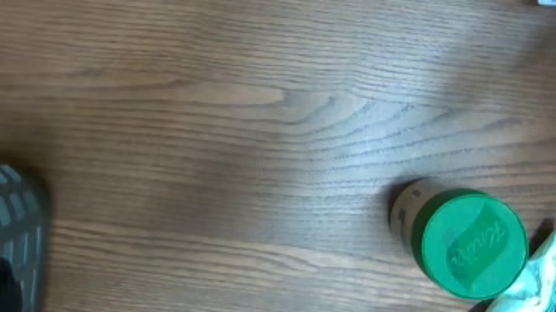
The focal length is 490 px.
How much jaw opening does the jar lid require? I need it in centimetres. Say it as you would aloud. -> Six centimetres
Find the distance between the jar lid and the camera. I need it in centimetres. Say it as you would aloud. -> Thirty centimetres
